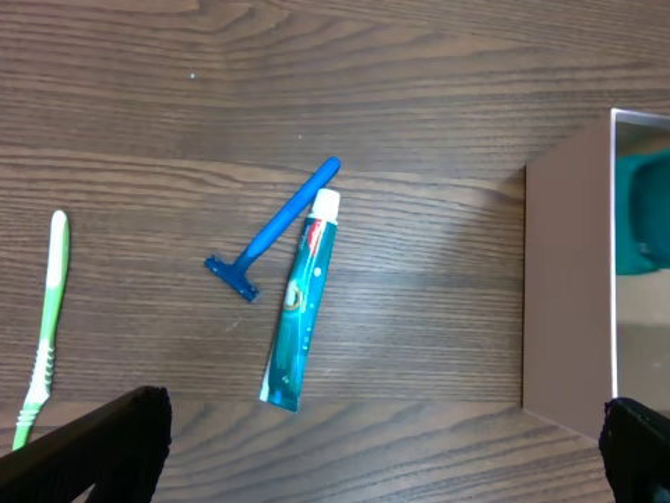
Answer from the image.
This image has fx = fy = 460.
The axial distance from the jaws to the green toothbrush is 18.3 cm.
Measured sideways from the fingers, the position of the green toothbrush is 20.6 cm to the left.
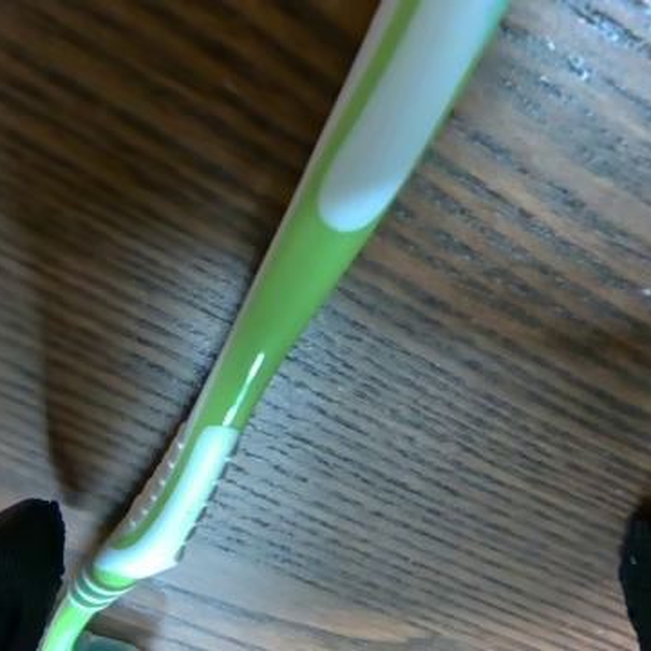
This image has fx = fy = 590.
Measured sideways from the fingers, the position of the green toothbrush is 0.9 cm to the right.
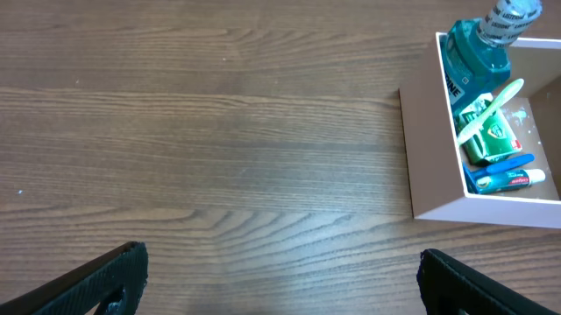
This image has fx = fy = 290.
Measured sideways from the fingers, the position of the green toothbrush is 28.7 cm to the right.
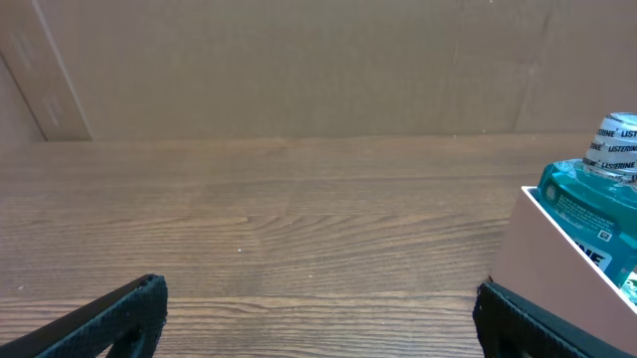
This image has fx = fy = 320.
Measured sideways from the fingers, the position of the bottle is 17.1 cm to the right.
